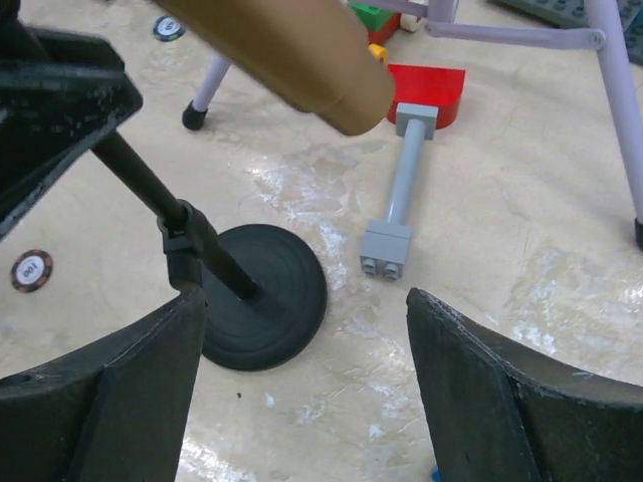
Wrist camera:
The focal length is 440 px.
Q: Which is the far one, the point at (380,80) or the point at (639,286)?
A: point at (639,286)
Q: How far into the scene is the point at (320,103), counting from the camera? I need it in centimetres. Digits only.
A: 12.6
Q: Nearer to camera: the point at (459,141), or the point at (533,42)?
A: point at (533,42)
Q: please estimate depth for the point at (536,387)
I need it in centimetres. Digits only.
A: 7.0
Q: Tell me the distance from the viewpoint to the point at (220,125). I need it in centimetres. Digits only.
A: 41.1
